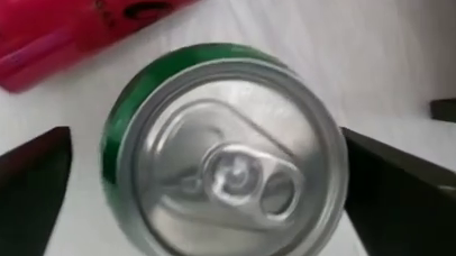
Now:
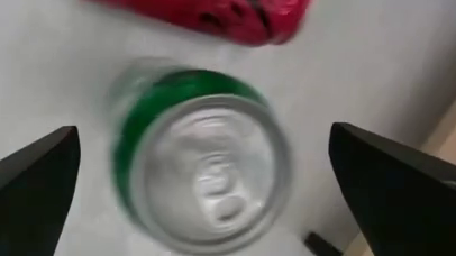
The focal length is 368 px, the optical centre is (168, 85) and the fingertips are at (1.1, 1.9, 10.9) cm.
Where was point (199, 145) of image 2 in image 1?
[190, 147]
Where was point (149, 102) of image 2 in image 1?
[111, 137]
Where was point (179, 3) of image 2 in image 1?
[98, 21]
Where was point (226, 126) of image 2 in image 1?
[203, 107]
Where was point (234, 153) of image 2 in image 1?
[235, 126]
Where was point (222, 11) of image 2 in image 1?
out of view
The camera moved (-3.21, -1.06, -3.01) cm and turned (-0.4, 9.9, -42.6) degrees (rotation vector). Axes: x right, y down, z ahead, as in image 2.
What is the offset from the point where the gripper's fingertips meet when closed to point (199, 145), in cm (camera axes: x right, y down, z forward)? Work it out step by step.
In image 1: (190, 147)
Lens distortion: small
Without the rotation = (190, 147) rotated by (0.4, -9.9, 42.6) degrees = (84, 121)
Parallax in x = 84 - 199 = -115 px
Pixels from centre = 84 - 168 = -84 px
Depth = (focal length * move right - pixels from centre * move ahead) / parallax = (368 * (-3.21) - (-84) * (-3.01)) / (-115) = (-1181.28 - 252.84) / (-115) = -1434.12 / (-115) = 12.5 cm
Right of the camera = (x - centre x) * depth / focal length = (199 - 168) * 12.5 / 368 = 1.1 cm
Down from the camera = (y - centre y) * depth / focal length = (145 - 85) * 12.5 / 368 = 2.0 cm
Offset = (right, down, depth) - fingertips = (1.1, 2.0, 12.5) - (1.1, 1.9, 10.9) = (0.0, 0.1, 1.6) cm
Between the fingers? maybe
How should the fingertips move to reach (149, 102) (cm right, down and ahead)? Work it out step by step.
In image 1: (111, 137)
Lens distortion: small
Without the rotation = (111, 137) rotated by (0.4, -9.9, 42.6) degrees = (29, 59)
Parallax in x = 29 - 149 = -120 px
Pixels from centre = 29 - 168 = -139 px
Depth = (focal length * move right - pixels from centre * move ahead) / parallax = (368 * (-3.21) - (-139) * (-3.01)) / (-120) = (-1181.28 - 418.39) / (-120) = -1599.67 / (-120) = 13.3 cm
Right of the camera = (x - centre x) * depth / focal length = (149 - 168) * 13.3 / 368 = -0.7 cm
Down from the camera = (y - centre y) * depth / focal length = (102 - 85) * 13.3 / 368 = 0.6 cm
Offset = (right, down, depth) - fingertips = (-0.7, 0.6, 13.3) - (1.1, 1.9, 10.9) = (-1.8, -1.3, 2.4) cm
Between the fingers? no
